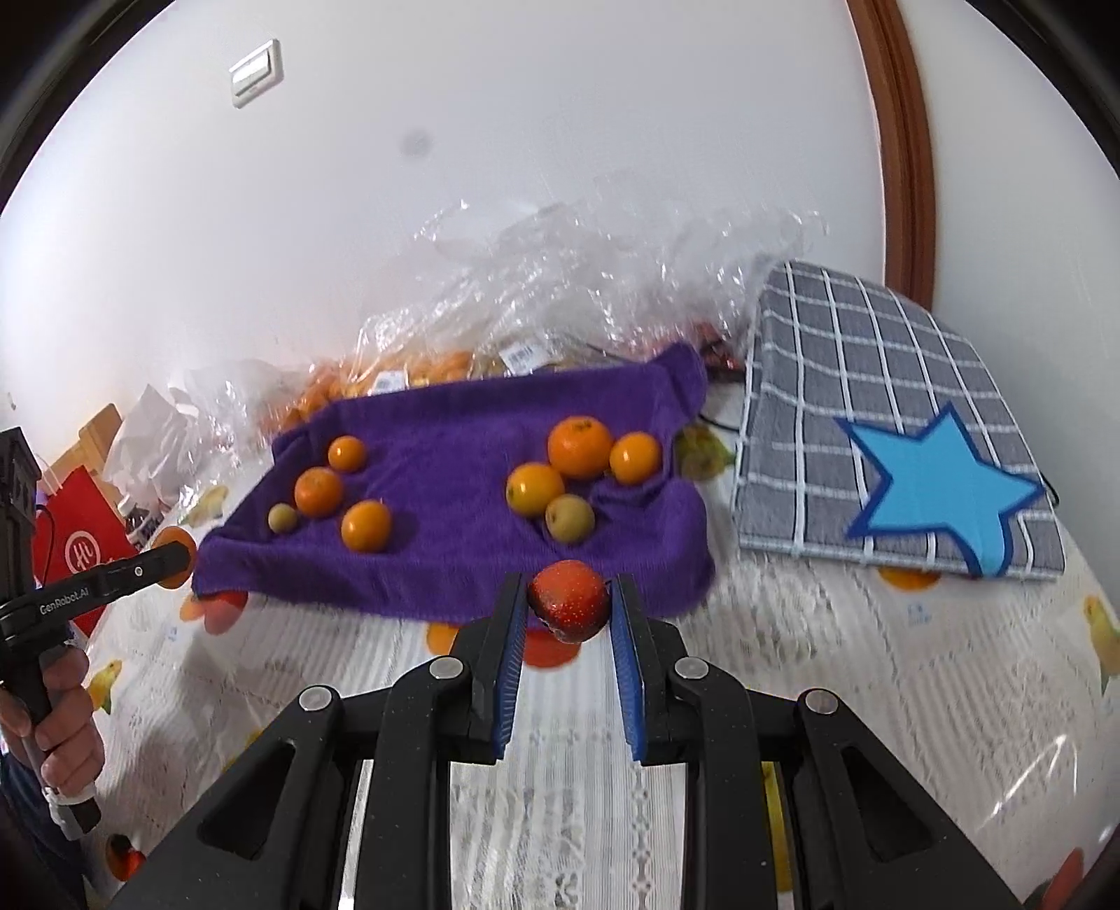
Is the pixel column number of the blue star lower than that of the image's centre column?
no
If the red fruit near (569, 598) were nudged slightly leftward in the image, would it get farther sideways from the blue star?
yes
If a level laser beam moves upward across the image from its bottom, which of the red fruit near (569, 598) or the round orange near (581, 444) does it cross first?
the red fruit
